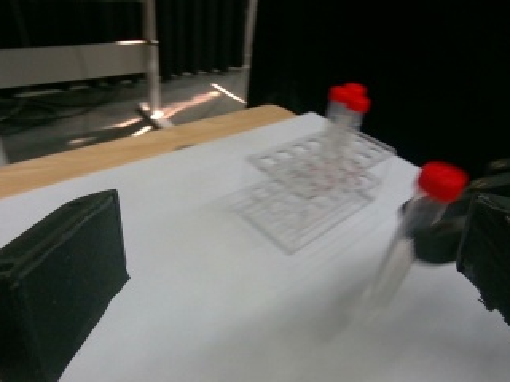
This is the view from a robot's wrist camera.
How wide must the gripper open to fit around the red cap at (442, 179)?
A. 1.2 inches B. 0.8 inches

B

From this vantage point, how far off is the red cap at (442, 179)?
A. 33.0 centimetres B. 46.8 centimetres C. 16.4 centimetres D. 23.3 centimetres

C

